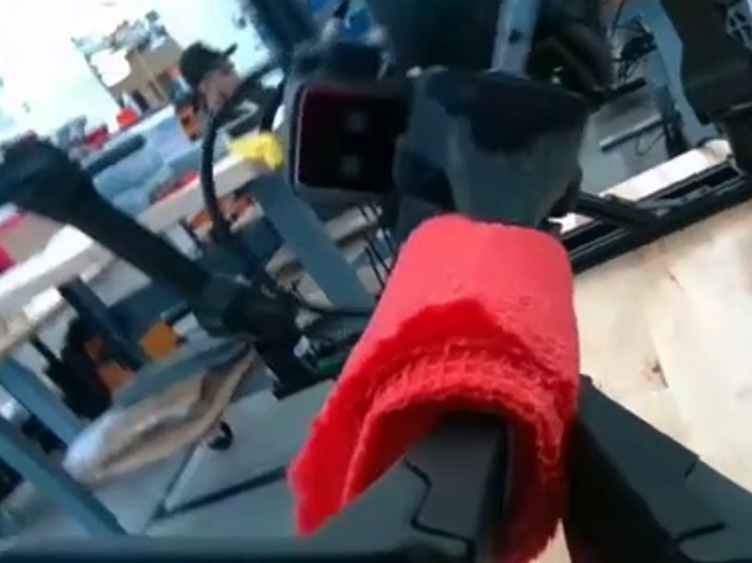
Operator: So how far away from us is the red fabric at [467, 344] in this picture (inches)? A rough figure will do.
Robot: 4 inches
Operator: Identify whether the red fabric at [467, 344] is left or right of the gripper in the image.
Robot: left
